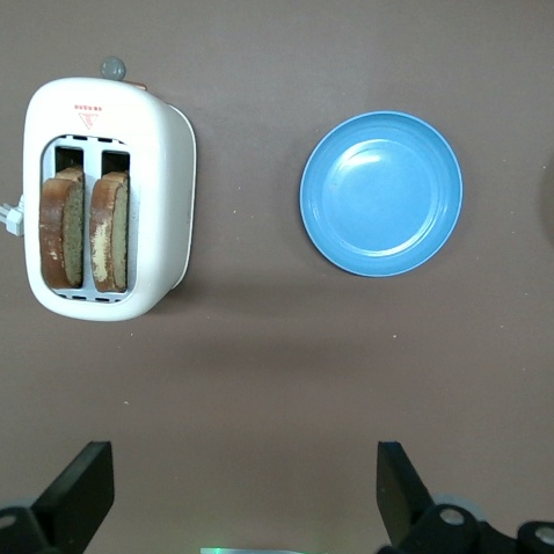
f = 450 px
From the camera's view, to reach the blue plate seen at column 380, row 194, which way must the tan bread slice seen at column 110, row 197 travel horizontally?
right

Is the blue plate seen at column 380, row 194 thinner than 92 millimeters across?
no

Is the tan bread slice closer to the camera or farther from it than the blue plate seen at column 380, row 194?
closer

